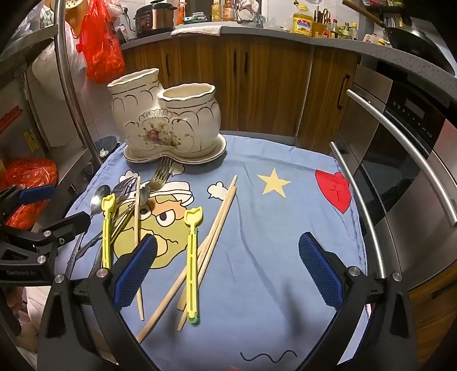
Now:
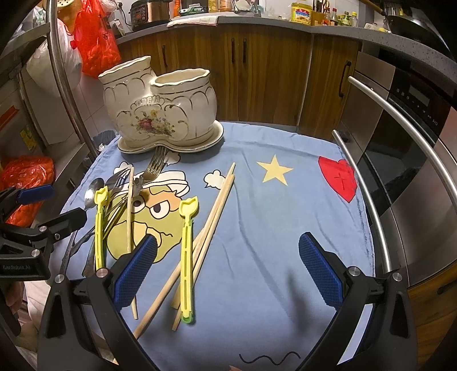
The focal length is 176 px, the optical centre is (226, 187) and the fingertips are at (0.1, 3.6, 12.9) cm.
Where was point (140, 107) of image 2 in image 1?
[148, 119]
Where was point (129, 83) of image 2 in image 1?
[138, 95]
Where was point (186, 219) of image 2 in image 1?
[191, 227]
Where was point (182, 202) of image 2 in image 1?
[186, 211]
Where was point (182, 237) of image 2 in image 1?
[187, 243]
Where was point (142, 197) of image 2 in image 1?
[148, 205]
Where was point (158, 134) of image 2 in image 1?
[164, 145]
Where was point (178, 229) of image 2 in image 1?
[184, 237]
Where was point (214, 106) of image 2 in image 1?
[218, 121]
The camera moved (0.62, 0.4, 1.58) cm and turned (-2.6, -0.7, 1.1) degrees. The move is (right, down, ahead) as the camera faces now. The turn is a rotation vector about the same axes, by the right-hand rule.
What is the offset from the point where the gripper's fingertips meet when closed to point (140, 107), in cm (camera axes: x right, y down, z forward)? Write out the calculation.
Same point in image 1: (148, 119)
Lens distortion: too large to triangulate
Depth ≈ 19.8 cm
Right of the camera ≈ -11.6 cm
Down from the camera ≈ -10.8 cm
Offset = (right, down, depth) − fingertips = (-11.6, -10.8, 19.8) − (0.1, 3.6, 12.9) = (-11.7, -14.4, 6.9) cm
Between the fingers? no
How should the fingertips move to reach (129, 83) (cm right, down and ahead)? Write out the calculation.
Same point in image 1: (138, 95)
Lens distortion: too large to triangulate
Depth ≈ 17.3 cm
Right of the camera ≈ -12.6 cm
Down from the camera ≈ -13.5 cm
Offset = (right, down, depth) − fingertips = (-12.6, -13.5, 17.3) − (0.1, 3.6, 12.9) = (-12.7, -17.1, 4.4) cm
Between the fingers? no
